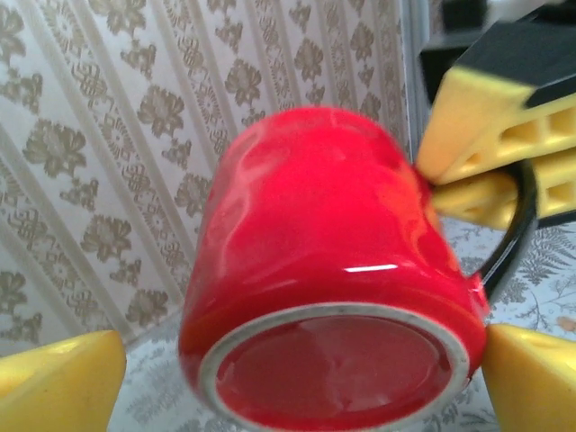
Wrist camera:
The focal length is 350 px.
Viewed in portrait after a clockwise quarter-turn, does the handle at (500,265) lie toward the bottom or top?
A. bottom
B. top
A
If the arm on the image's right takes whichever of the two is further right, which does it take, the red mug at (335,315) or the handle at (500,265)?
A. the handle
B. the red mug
A
